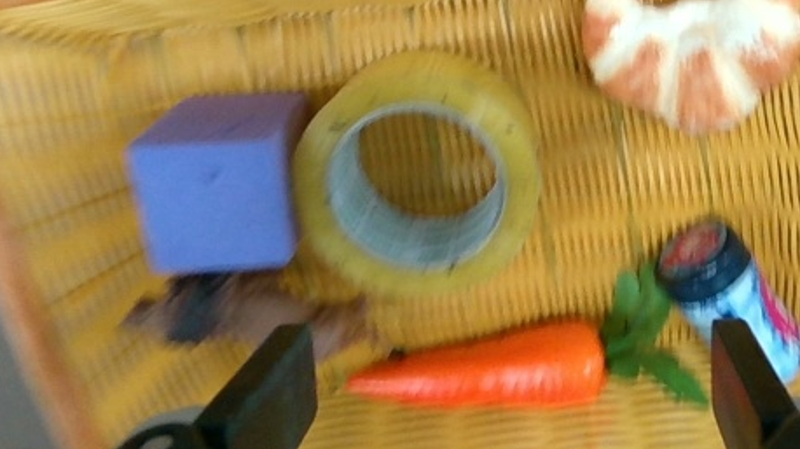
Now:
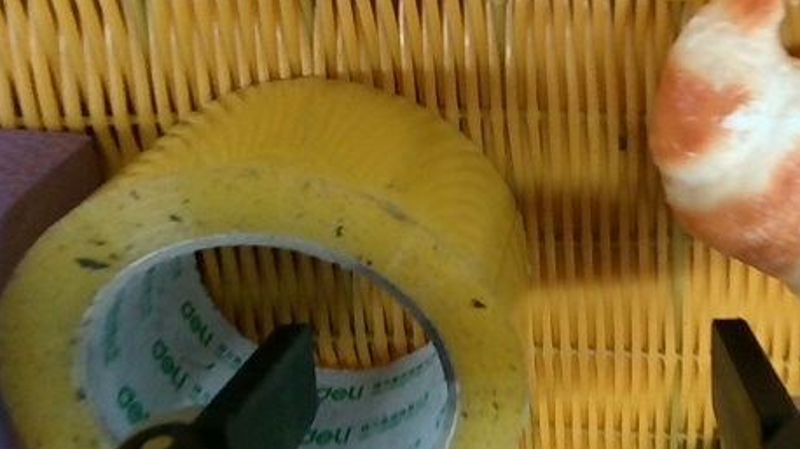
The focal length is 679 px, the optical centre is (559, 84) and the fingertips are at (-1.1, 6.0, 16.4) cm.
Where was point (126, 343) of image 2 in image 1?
[342, 180]
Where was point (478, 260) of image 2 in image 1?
[509, 111]
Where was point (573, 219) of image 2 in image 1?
[557, 112]
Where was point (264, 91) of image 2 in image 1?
[391, 57]
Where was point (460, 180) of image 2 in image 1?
[495, 82]
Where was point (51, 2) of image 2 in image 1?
[285, 25]
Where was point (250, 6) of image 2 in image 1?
[382, 15]
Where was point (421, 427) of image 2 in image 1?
[487, 214]
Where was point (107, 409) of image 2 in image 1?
[336, 212]
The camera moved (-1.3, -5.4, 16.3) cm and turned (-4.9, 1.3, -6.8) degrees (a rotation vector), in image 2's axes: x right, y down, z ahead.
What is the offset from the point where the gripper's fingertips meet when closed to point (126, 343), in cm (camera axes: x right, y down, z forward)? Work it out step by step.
Same point in image 1: (342, 180)
Lens distortion: small
With the camera's turn undone = (342, 180) rotated by (4.9, -1.3, 6.8) degrees = (320, 95)
Parallax in y = 95 - 343 = -248 px
Pixels from centre = 95 - 84 = 11 px
Depth = (focal length × move down - pixels from centre × move ahead) / parallax = (679 × (-5.4) - 11 × 16.3) / (-248) = (-3666.6 - 179.3) / (-248) = -3845.9 / (-248) = 15.5 cm
Right of the camera = (x - centre x) × depth / focal length = (126 - 559) × 15.5 / 679 = -9.9 cm
Down from the camera = (y - centre y) × depth / focal length = (343 - 84) × 15.5 / 679 = 5.9 cm
From the fingertips = (right, down, depth) - fingertips = (-9.9, 5.9, 15.5) - (-1.1, 6.0, 16.4) = (-8.8, -0.1, -0.9) cm
Between the fingers? no
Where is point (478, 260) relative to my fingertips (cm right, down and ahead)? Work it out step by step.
Same point in image 1: (509, 111)
Lens distortion: small
With the camera's turn undone = (509, 111) rotated by (4.9, -1.3, 6.8) degrees = (494, 46)
Parallax in y = 46 - 260 = -214 px
Pixels from centre = 46 - 84 = -38 px
Depth = (focal length × move down - pixels from centre × move ahead) / parallax = (679 × (-5.4) - (-38) × 16.3) / (-214) = (-3666.6 - (-619.4)) / (-214) = -3047.2 / (-214) = 14.2 cm
Right of the camera = (x - centre x) × depth / focal length = (478 - 559) × 14.2 / 679 = -1.7 cm
Down from the camera = (y - centre y) × depth / focal length = (260 - 84) × 14.2 / 679 = 3.7 cm
From the fingertips = (right, down, depth) - fingertips = (-1.7, 3.7, 14.2) - (-1.1, 6.0, 16.4) = (-0.6, -2.3, -2.2) cm
Between the fingers? no
